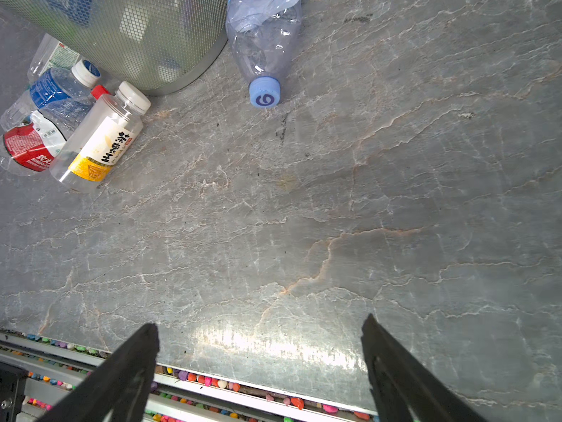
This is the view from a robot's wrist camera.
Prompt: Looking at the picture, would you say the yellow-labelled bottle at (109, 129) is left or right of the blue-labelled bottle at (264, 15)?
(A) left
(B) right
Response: A

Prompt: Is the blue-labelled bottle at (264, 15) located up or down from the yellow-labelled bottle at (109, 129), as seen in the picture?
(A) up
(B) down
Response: A

